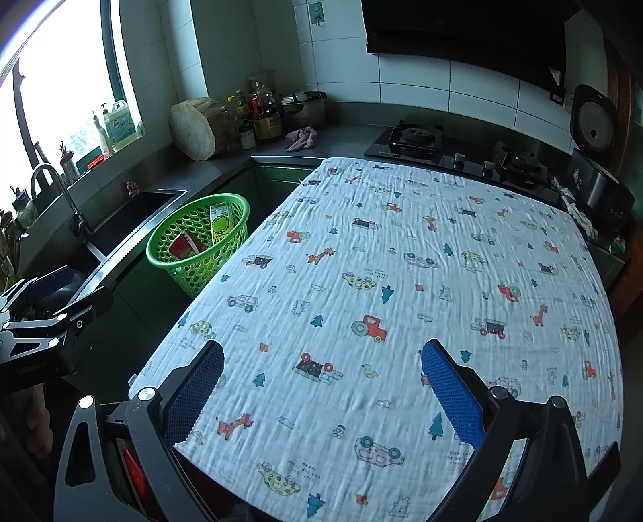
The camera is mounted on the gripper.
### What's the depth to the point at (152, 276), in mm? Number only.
627

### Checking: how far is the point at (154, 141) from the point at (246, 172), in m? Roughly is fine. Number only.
0.58

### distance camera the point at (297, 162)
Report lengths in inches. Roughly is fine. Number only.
32

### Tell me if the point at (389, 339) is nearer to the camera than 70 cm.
Yes.

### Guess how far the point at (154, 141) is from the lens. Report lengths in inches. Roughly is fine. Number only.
34

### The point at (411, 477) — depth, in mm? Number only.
174

